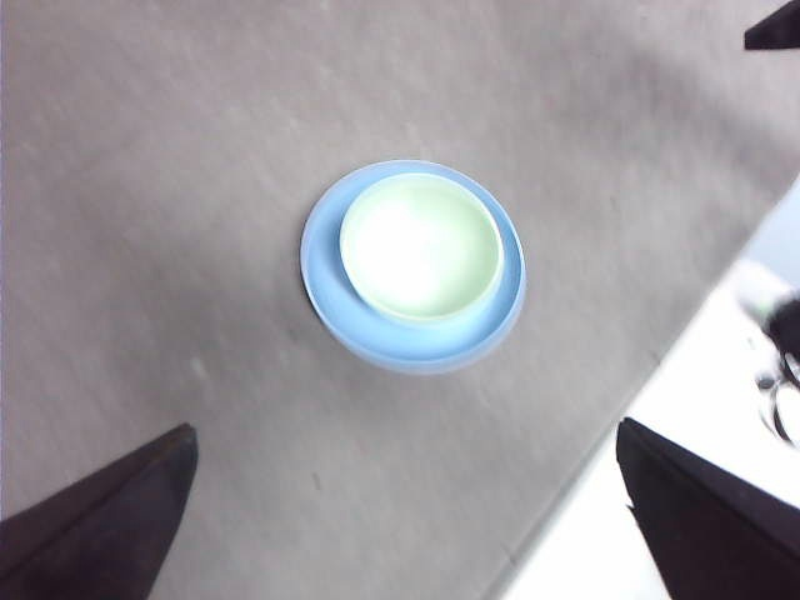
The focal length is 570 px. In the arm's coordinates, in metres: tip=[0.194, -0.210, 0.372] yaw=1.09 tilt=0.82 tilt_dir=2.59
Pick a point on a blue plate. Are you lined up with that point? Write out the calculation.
Blue plate: at (443, 346)
Where the gripper would land if it went straight down: (380, 541)
Error right in the image: about 0.053 m
Error up in the image: about 0.156 m
Image right, in the arm's axes = (cos(yaw), sin(yaw)) = (cos(1.09), sin(1.09)) = (0.462, 0.887)
Image up, in the arm's axes = (-sin(yaw), cos(yaw)) = (-0.887, 0.462)
Move = error right * image right + error up * image up = 0.053 * (0.462, 0.887) + 0.156 * (-0.887, 0.462) = (-0.114, 0.119) m
Target = tip + move = (0.194, -0.210) + (-0.114, 0.119) = (0.080, -0.091) m
Distance to move = sqrt((-0.114)^2 + 0.119^2) = 0.165 m
Lined up (within 0.02 m)? 0.165 >= 0.02, so no
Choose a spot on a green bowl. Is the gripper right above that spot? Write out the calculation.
Green bowl: at (420, 244)
Where the gripper would land if it went straight down: (380, 541)
Error right in the image: about 0.035 m
Error up in the image: about 0.257 m
Image right, in the arm's axes = (cos(yaw), sin(yaw)) = (cos(1.09), sin(1.09)) = (0.462, 0.887)
Image up, in the arm's axes = (-sin(yaw), cos(yaw)) = (-0.887, 0.462)
Move = error right * image right + error up * image up = 0.035 * (0.462, 0.887) + 0.257 * (-0.887, 0.462) = (-0.212, 0.150) m
Target = tip + move = (0.194, -0.210) + (-0.212, 0.150) = (-0.018, -0.060) m
Distance to move = sqrt((-0.212)^2 + 0.150^2) = 0.260 m
Lined up (within 0.02 m)? 0.260 >= 0.02, so no
